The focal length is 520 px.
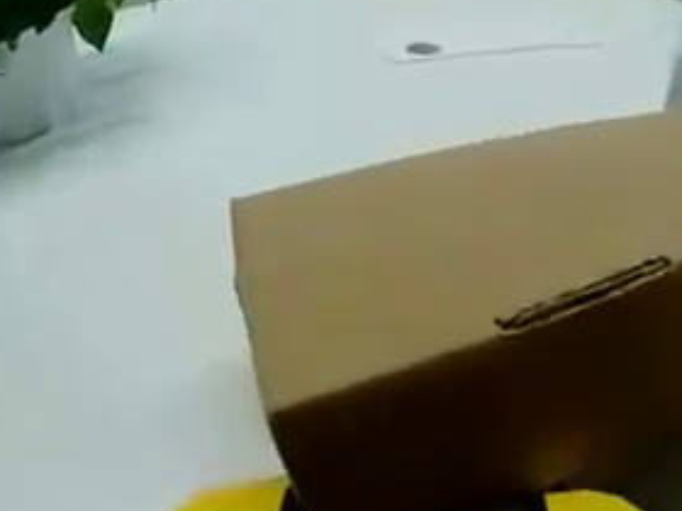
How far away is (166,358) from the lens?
27.3 cm

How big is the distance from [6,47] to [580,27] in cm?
73.7

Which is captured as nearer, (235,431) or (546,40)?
(235,431)

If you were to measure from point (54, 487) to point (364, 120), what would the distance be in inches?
14.73

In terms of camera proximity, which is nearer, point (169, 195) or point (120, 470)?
point (120, 470)

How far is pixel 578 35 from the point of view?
1.974 feet

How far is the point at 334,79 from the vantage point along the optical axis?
521 millimetres

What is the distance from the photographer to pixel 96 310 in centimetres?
30.6

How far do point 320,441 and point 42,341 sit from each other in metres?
0.288

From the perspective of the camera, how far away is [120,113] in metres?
0.522

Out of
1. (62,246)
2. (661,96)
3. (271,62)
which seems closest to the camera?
(62,246)

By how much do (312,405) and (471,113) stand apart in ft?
1.368

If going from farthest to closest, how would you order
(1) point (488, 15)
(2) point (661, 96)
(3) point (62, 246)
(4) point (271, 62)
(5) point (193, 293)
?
(1) point (488, 15), (4) point (271, 62), (2) point (661, 96), (3) point (62, 246), (5) point (193, 293)

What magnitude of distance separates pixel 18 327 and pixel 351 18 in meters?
0.593

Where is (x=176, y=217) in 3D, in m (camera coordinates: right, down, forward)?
(-0.123, -0.027, 0.368)

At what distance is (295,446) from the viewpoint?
7.6 cm

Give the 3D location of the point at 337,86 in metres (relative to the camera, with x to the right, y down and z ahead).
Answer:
(-0.007, -0.172, 0.506)

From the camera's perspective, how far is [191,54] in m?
0.630

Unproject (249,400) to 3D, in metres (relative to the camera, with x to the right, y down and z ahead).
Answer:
(-0.047, 0.073, 0.250)

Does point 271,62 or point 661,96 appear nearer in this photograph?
point 661,96

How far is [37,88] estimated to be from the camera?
482mm

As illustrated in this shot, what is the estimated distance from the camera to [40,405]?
0.255 meters

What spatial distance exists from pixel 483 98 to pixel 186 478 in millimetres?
414
